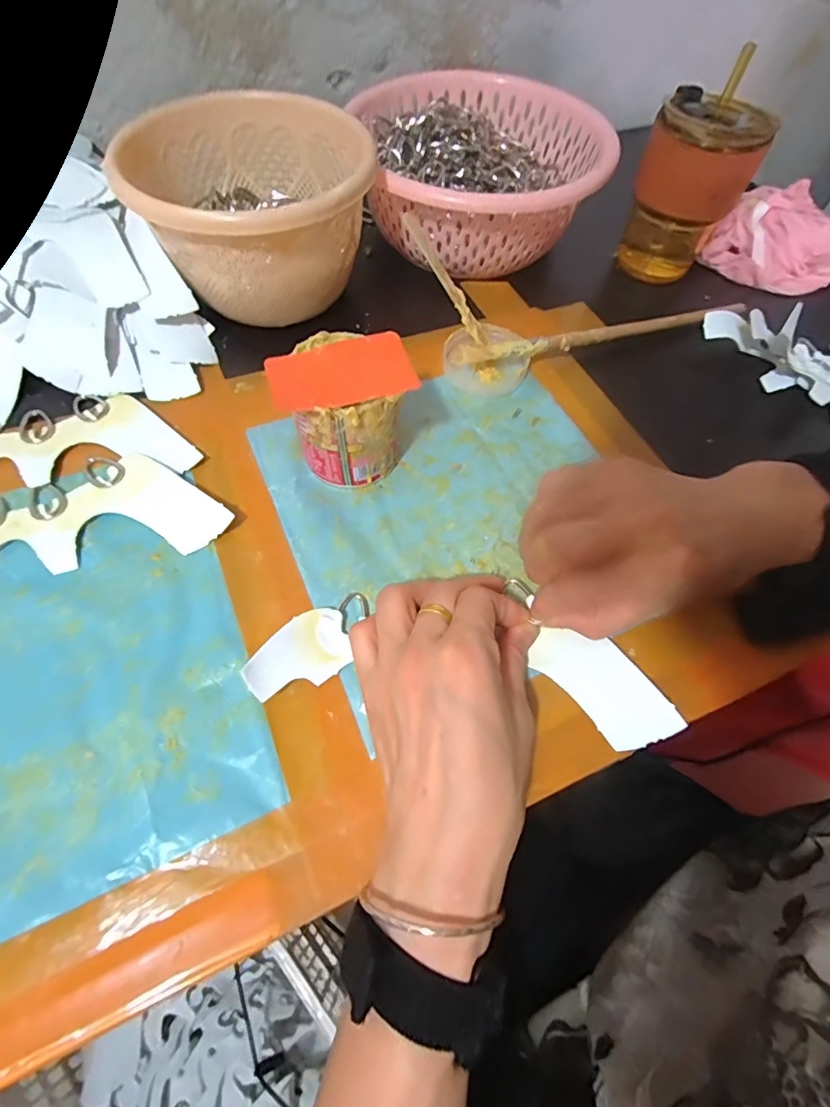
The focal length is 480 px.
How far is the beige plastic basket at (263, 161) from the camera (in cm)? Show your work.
Edges: (105, 175), (376, 175)
True size ≈ 20.9 cm
Apparent size = 376 − 105 = 271 px
Distance = focal length × true size / apparent size = 480 × 20.9 / 271 = 37.0 cm
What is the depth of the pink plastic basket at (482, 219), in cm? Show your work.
Edges: (345, 109), (620, 154)
True size ≈ 25.2 cm
Apparent size = √((620 − 345)² + (154 − 109)²) = 279 px
Distance = focal length × true size / apparent size = 480 × 25.2 / 279 = 43.4 cm
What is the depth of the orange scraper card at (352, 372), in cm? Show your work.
Edges: (269, 389), (409, 359)
True size ≈ 8.0 cm
Apparent size = √((409 − 269)² + (389 − 359)²) = 143 px
Distance = focal length × true size / apparent size = 480 × 8.0 / 143 = 26.9 cm
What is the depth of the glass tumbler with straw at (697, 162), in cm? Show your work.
Edges: (755, 45), (621, 270)
True size ≈ 22.1 cm
Apparent size = √((755 − 621)² + (270 − 45)²) = 262 px
Distance = focal length × true size / apparent size = 480 × 22.1 / 262 = 40.5 cm
